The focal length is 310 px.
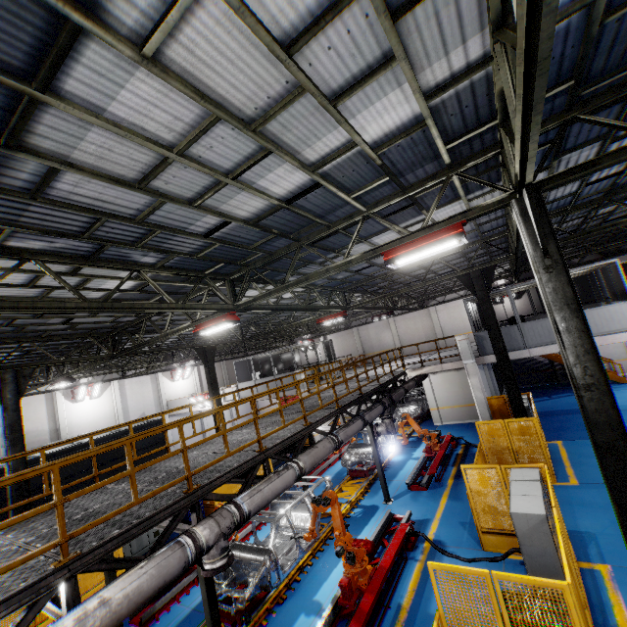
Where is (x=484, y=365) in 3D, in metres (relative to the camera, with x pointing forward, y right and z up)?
(18.86, 10.28, -3.15)

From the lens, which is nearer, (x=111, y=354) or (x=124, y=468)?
(x=111, y=354)

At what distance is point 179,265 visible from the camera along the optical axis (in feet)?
26.6

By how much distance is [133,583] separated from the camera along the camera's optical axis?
14.5 feet

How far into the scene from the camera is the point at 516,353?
49.0 ft

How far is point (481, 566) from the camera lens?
7973 millimetres

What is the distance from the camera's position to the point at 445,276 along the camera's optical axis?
13.4 m

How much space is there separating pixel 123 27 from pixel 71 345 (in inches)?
621

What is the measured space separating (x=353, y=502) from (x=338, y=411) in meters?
4.38

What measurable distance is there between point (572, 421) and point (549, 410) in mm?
2404

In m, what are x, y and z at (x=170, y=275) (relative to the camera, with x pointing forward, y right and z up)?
(8.18, -3.72, 0.98)

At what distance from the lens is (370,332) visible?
31484mm

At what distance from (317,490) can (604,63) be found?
53.2 ft

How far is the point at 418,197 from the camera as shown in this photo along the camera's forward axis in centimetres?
739

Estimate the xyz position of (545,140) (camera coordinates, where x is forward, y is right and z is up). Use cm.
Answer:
(615, 454, 339)

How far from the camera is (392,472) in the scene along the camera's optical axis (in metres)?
14.8

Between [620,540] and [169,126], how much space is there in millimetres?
12848

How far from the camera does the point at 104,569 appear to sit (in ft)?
15.1

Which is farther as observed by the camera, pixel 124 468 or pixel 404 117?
pixel 124 468

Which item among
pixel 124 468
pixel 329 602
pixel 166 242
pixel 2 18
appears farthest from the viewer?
pixel 124 468

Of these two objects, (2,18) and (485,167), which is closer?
(2,18)

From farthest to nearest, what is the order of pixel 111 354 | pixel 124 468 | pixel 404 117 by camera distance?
pixel 124 468 → pixel 111 354 → pixel 404 117

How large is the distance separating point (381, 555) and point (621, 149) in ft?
36.1
